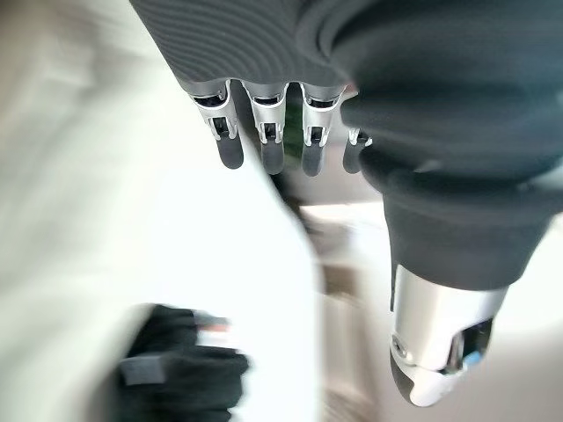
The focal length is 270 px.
**Question:** What's the camera depth reading for the spot at pixel (413, 258)?
**Answer:** 7.7 cm

**Question:** Estimate the depth separation of the spot at pixel (409, 333) relative to the spot at pixel (282, 25).
**Answer:** 2.7 cm

**Question:** What depth does the camera see the spot at pixel (471, 268) at?
**Answer:** 6.9 cm

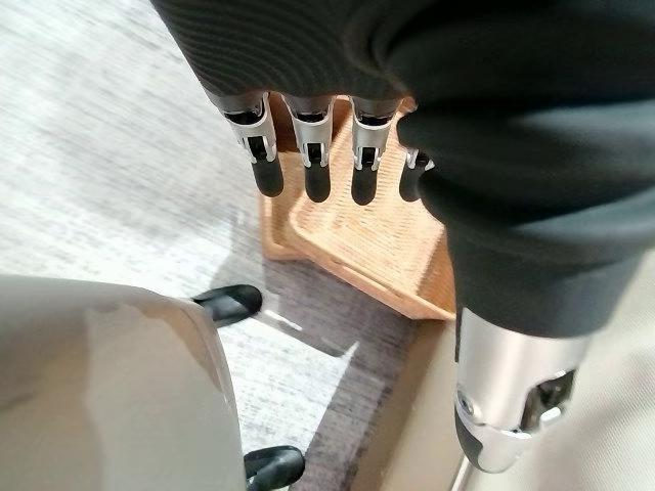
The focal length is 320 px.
**Question:** What's the camera depth reading for the spot at pixel (487, 420)?
**Answer:** 8.9 cm

**Question:** Estimate the depth separation of the spot at pixel (146, 197) relative to the spot at pixel (90, 353).
**Answer:** 38.5 cm

**Question:** What depth does the camera see the spot at pixel (291, 237) at?
**Answer:** 45.0 cm

